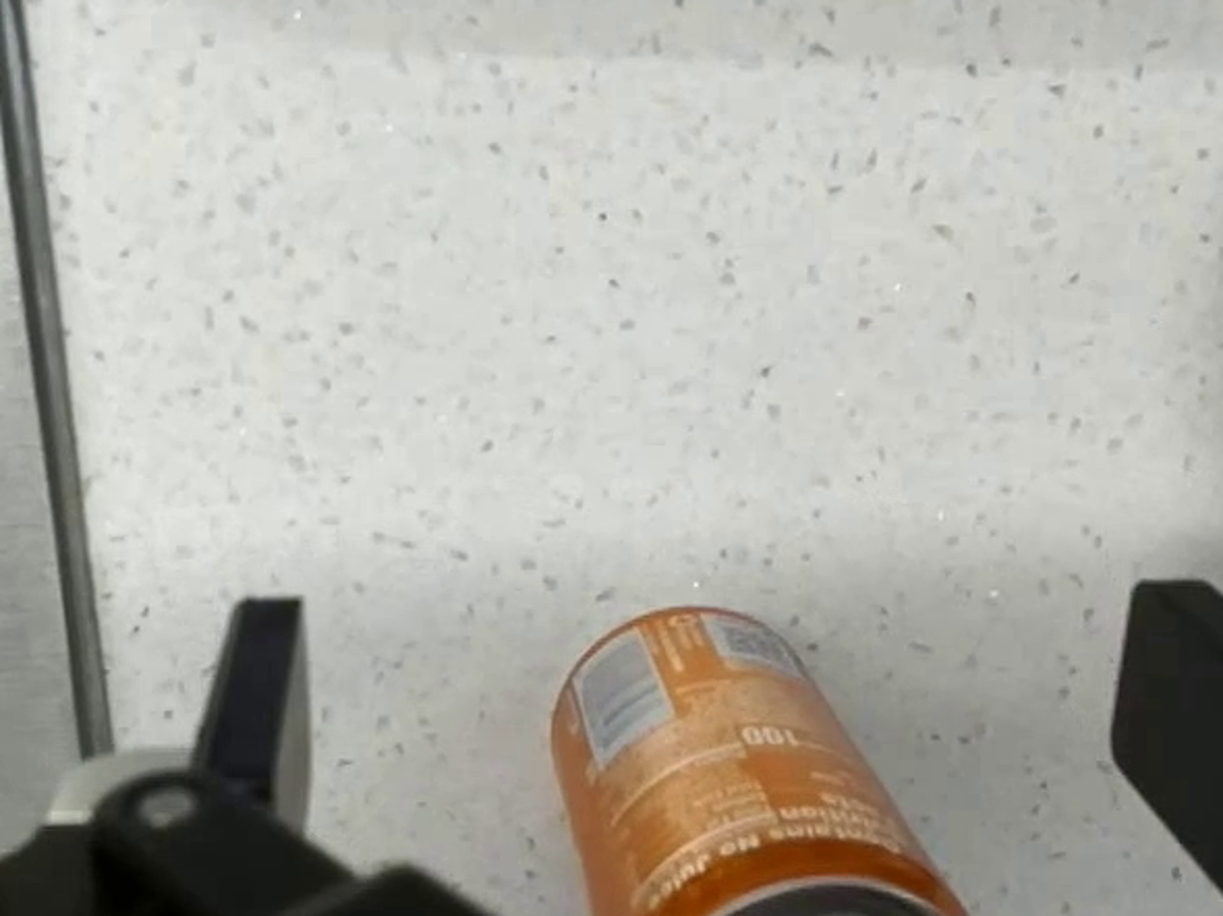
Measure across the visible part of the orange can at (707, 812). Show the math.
True span ≈ 5.2 cm
Edges: (576, 844), (872, 773)
Span in pixels = √((872 - 576)² + (844 - 773)²) = 304 px
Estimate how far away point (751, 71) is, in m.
0.281
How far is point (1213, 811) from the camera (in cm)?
14.2
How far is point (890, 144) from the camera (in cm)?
28.7
